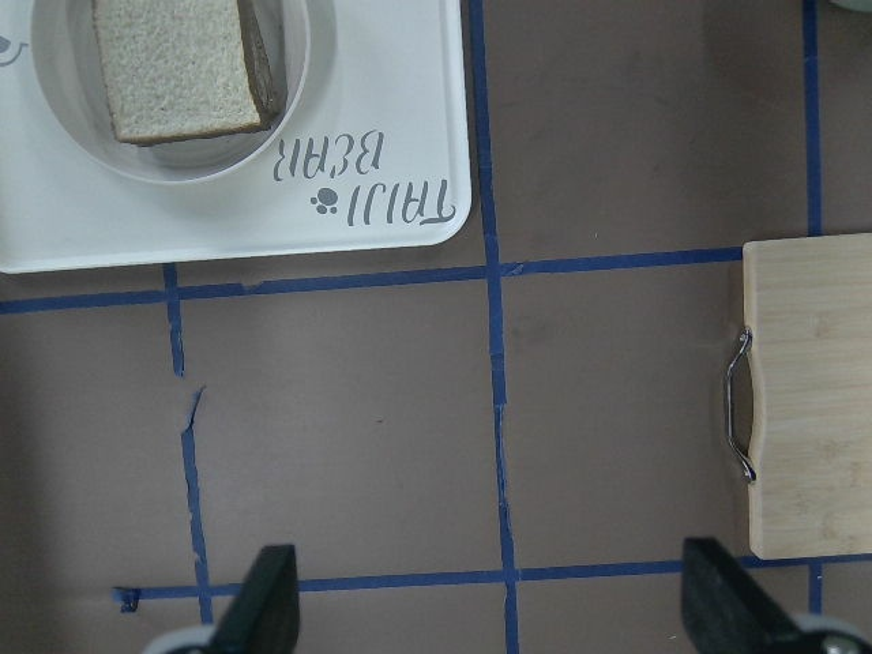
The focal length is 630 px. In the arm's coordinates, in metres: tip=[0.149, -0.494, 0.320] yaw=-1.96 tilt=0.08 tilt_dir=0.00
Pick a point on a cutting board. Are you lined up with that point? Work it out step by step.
Cutting board: pixel (807, 285)
Where the gripper would land: (469, 386)
Offset right in the image ≈ 0.244 m
Offset up in the image ≈ 0.071 m
Image right, in the arm's axes = (cos(yaw), sin(yaw)) = (cos(-1.96), sin(-1.96)) = (-0.379, -0.925)
Image up, in the arm's axes = (-sin(yaw), cos(yaw)) = (0.925, -0.379)
Move = offset right × image right + offset up × image up = 0.244 × (-0.379, -0.925) + 0.071 × (0.925, -0.379) = (-0.027, -0.253) m
Goal = tip + move = (0.149, -0.494) + (-0.027, -0.253) = (0.122, -0.747) m
Length of the move = √((-0.027)² + (-0.253)²) = 0.254 m
Lined up (within 0.02 m)? 0.254 ≥ 0.02, so no
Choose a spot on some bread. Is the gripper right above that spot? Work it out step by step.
Bread: pixel (185, 64)
Where the gripper would land: (469, 386)
Offset right in the image ≈ -0.186 m
Offset up in the image ≈ 0.229 m
Image right, in the arm's axes = (cos(yaw), sin(yaw)) = (cos(-1.96), sin(-1.96)) = (-0.379, -0.925)
Image up, in the arm's axes = (-sin(yaw), cos(yaw)) = (0.925, -0.379)
Move = offset right × image right + offset up × image up = -0.186 × (-0.379, -0.925) + 0.229 × (0.925, -0.379) = (0.282, 0.085) m
Goal = tip + move = (0.149, -0.494) + (0.282, 0.085) = (0.431, -0.409) m
Length of the move = √(0.282² + 0.085²) = 0.295 m
Lined up (within 0.02 m)? 0.295 ≥ 0.02, so no
